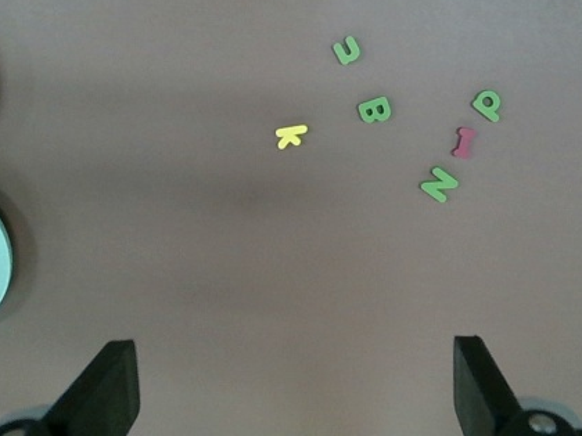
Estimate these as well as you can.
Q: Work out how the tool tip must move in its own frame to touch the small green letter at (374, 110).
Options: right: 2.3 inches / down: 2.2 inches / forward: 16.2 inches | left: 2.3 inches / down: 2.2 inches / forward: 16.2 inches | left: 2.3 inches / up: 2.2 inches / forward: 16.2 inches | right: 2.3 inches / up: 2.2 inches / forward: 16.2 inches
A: right: 2.3 inches / up: 2.2 inches / forward: 16.2 inches
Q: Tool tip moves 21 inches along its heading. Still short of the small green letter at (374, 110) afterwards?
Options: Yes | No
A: No
